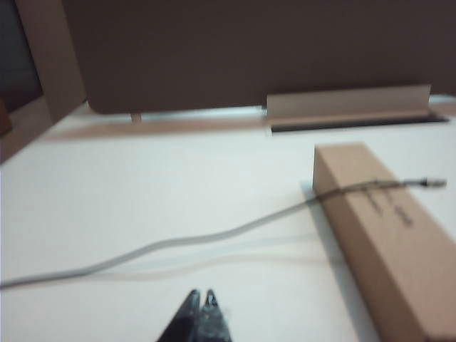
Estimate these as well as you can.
Prompt: What lateral correction lines the TCP up with the cardboard box at (400,254)?
Response: right: 13.7 centimeters

Prompt: By how much should the gripper move forward to bring its tips level with the cardboard box at (400,254)?
Response: 12.6 centimeters

